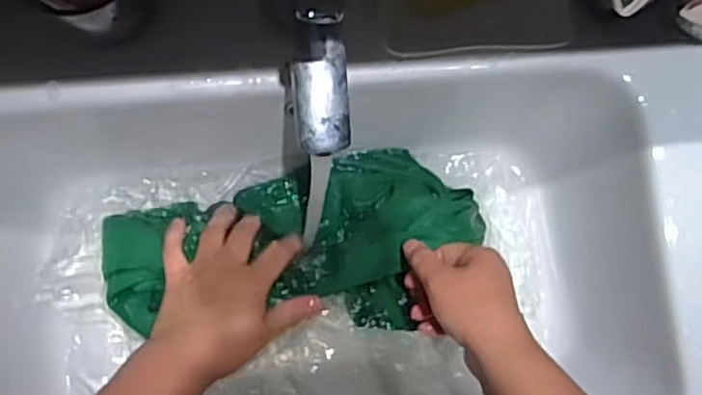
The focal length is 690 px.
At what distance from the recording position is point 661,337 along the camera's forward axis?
512mm

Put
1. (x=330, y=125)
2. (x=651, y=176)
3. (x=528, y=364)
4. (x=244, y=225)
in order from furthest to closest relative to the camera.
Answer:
(x=244, y=225) → (x=651, y=176) → (x=528, y=364) → (x=330, y=125)

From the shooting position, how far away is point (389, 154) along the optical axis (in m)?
0.595

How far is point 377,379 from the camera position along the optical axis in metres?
0.583

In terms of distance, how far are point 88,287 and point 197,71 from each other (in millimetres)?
213

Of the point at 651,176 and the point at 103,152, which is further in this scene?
the point at 103,152

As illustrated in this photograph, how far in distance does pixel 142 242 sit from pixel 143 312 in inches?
2.24

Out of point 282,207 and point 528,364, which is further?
point 282,207

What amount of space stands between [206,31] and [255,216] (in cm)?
17.3

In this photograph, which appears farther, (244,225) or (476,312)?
(244,225)

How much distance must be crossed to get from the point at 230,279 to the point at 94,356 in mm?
141

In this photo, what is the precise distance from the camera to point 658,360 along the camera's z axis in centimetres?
51.5

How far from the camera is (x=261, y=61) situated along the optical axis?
47.1 centimetres

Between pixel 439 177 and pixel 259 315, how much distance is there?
20.9 cm

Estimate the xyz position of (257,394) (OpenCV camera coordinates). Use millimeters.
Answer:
(-78, 165, 577)

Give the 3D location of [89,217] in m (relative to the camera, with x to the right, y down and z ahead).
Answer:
(-0.217, 0.016, 0.572)

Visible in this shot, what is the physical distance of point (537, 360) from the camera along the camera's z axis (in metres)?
0.446

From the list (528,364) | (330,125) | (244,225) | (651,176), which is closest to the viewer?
(330,125)

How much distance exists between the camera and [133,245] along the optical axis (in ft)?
1.842

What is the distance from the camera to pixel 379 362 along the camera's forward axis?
0.591 meters

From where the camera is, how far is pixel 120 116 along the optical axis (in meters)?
0.575

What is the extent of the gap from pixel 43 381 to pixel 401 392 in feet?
0.921

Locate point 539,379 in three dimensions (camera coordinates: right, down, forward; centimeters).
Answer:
(11.9, 11.5, 43.5)
